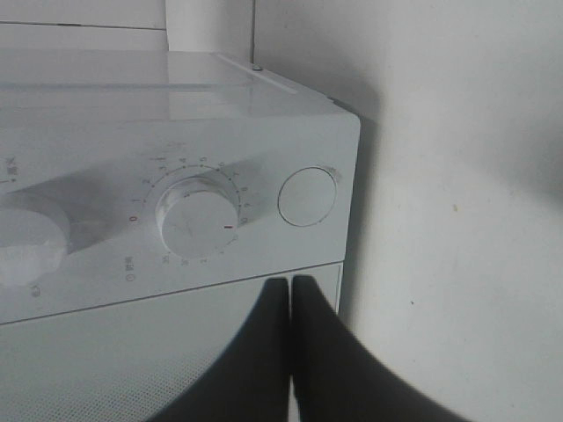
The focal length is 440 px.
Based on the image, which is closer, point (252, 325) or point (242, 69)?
point (252, 325)

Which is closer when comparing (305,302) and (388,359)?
(305,302)

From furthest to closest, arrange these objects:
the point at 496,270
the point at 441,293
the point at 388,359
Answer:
the point at 388,359 → the point at 441,293 → the point at 496,270

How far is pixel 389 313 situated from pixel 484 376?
2.58 inches

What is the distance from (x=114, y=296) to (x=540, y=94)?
0.675 ft

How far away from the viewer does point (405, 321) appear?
227 mm

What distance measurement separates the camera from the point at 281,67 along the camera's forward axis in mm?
374

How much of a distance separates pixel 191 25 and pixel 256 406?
72.4cm

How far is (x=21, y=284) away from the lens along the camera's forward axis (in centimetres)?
18.8

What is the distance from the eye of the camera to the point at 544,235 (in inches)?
5.90

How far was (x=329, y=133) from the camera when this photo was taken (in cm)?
23.1

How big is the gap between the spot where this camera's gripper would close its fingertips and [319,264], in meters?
0.143

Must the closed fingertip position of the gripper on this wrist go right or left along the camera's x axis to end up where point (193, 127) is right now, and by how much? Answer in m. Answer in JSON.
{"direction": "left", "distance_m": 0.041}

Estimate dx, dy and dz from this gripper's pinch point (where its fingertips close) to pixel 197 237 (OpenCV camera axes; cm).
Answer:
(-4.0, -1.1, 8.8)

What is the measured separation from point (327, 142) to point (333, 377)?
17.1 cm

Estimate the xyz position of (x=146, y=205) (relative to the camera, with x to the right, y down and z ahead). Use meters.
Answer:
(-0.064, 0.005, 0.210)

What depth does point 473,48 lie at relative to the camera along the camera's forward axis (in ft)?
0.586

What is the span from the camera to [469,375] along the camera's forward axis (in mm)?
188

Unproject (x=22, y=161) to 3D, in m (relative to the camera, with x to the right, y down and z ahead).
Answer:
(-0.107, -0.014, 0.184)

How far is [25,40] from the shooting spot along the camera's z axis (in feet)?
2.904

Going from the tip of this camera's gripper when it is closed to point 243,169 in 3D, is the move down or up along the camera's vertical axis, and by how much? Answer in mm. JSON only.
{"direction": "up", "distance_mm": 44}

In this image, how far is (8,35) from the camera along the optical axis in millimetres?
876

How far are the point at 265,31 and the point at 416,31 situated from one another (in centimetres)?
22.3

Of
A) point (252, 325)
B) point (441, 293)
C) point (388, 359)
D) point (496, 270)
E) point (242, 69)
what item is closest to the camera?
point (252, 325)

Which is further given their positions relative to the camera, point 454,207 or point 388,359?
point 388,359

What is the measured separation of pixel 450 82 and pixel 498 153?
4.2cm

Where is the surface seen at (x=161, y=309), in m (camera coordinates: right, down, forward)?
(-0.064, 0.062, 0.237)
